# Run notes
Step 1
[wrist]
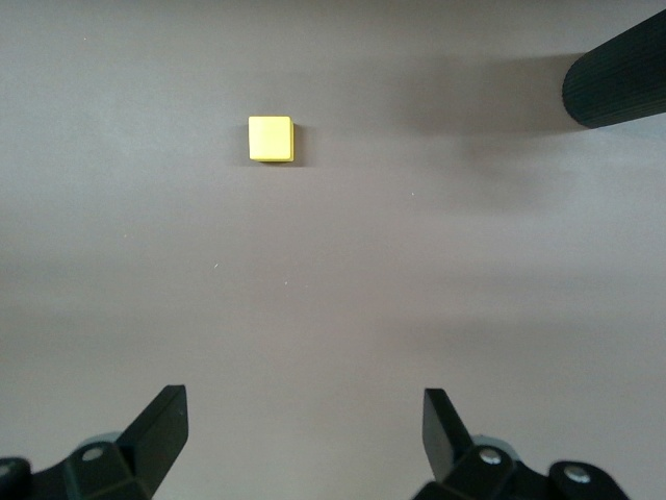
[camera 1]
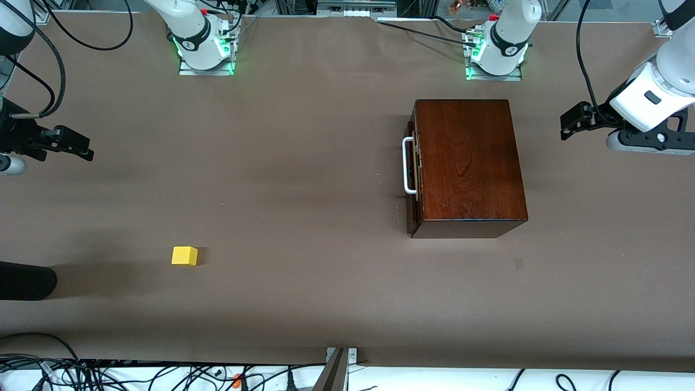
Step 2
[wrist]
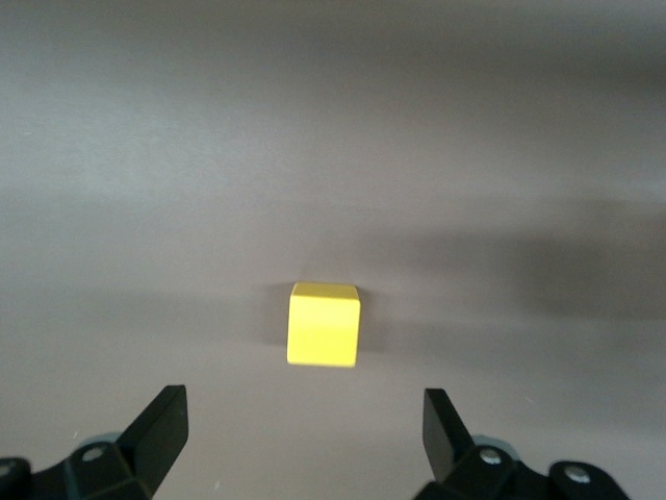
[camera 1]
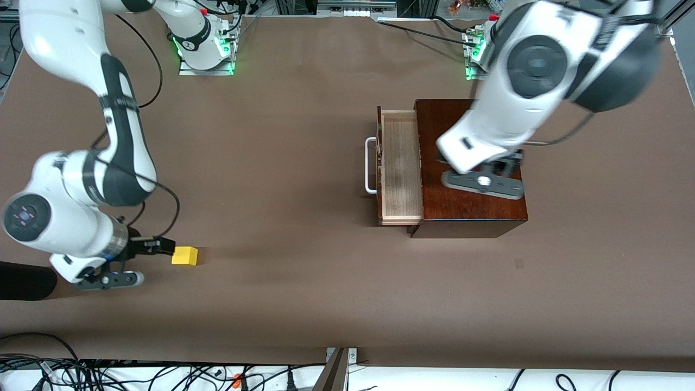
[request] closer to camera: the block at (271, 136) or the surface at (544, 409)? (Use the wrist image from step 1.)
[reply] block at (271, 136)
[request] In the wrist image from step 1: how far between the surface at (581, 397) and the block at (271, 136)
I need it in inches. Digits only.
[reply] 22.3
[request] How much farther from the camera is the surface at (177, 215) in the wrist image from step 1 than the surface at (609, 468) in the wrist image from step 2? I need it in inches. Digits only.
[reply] 7.5
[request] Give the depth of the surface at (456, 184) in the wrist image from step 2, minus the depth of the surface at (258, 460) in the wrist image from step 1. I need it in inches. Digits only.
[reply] -11.3
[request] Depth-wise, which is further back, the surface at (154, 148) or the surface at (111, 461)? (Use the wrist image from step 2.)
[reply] surface at (154, 148)
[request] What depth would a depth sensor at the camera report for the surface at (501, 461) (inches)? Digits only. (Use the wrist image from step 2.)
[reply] 4.0
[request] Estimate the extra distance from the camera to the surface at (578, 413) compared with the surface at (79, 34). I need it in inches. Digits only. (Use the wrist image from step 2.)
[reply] 1.9
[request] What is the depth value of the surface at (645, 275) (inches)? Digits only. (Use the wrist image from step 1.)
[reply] 21.7
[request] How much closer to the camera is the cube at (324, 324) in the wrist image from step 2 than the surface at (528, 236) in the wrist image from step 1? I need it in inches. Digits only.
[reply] 10.4
